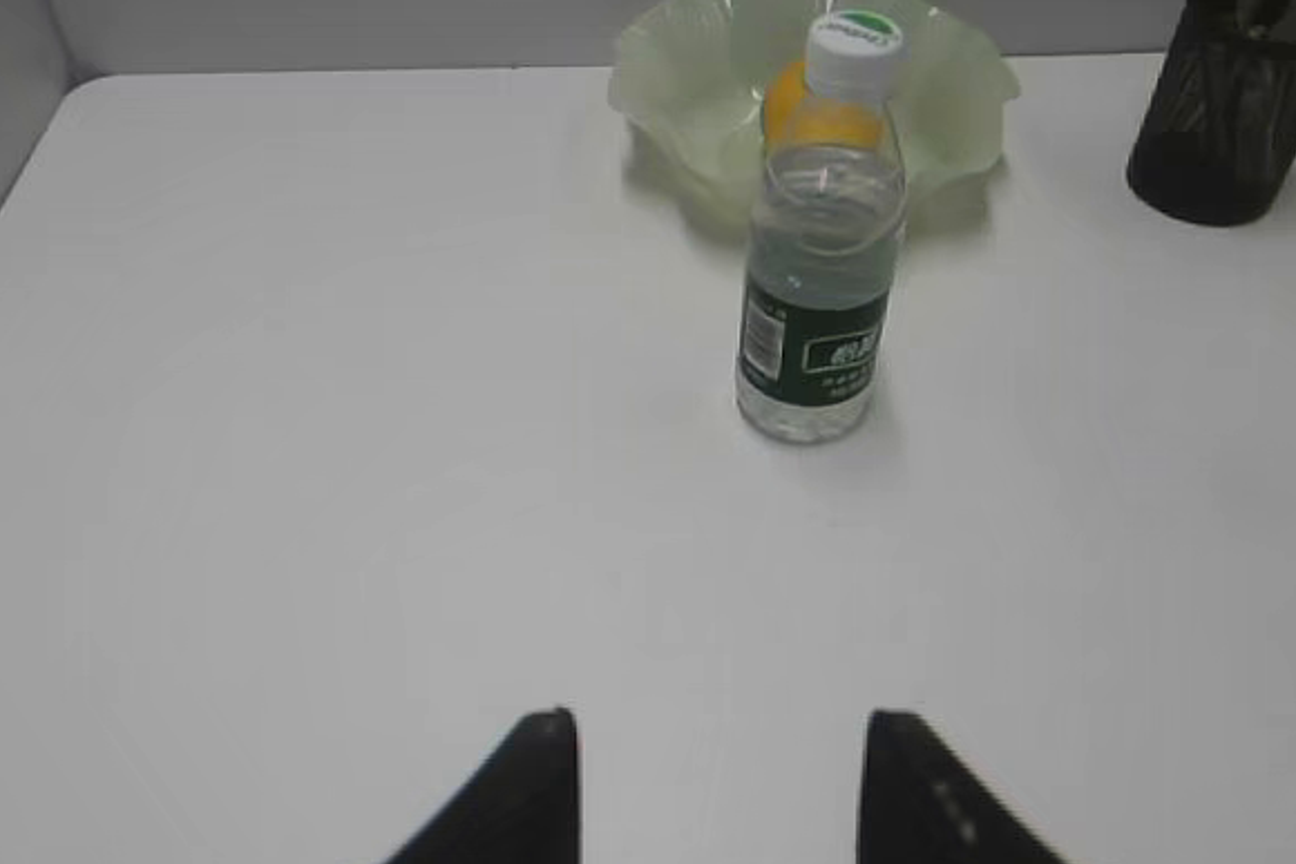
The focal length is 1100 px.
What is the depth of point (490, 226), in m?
0.567
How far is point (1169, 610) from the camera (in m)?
0.421
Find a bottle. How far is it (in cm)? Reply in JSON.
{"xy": [830, 213], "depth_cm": 38.8}
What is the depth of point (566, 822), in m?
0.108
